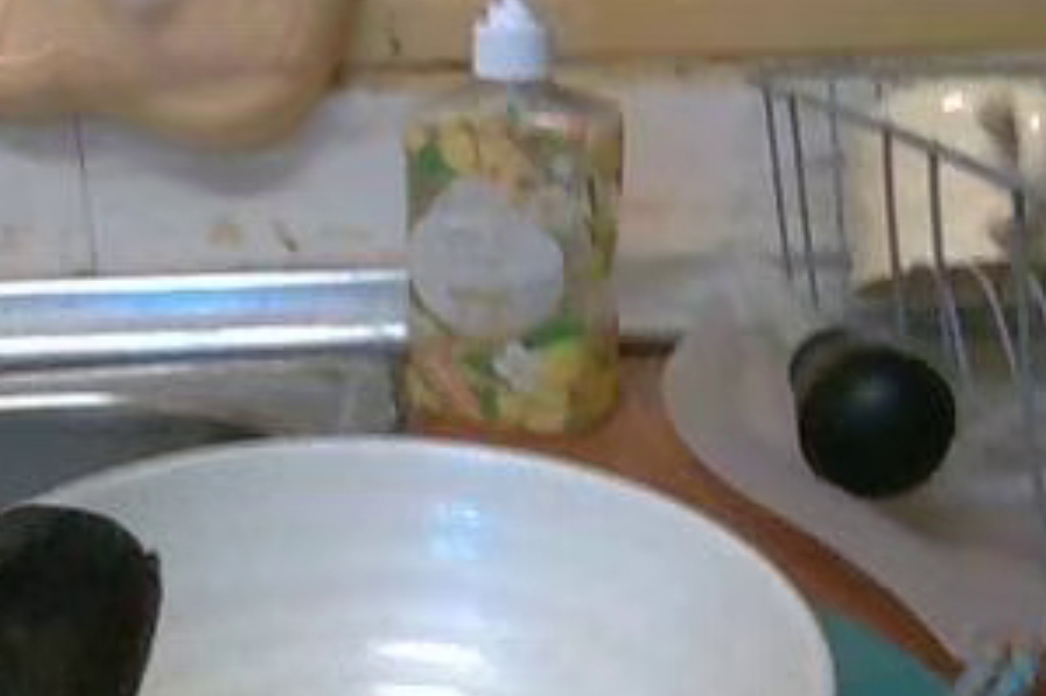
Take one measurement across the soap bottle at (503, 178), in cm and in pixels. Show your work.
Actual size ≈ 7.9 cm
Opposite edges: (407, 178), (620, 178)
Apparent size = 620 − 407 = 213 px
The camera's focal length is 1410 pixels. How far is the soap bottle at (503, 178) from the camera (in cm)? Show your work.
Depth = focal length × actual size / apparent size = 1410 × 7.9 / 213 = 52.3 cm
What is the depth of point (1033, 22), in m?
0.64
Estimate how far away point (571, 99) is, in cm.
51.0
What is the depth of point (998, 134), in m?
0.52
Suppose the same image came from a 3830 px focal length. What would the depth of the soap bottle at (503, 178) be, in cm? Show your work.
Depth = focal length × actual size / apparent size = 3830 × 7.9 / 213 = 142.1 cm
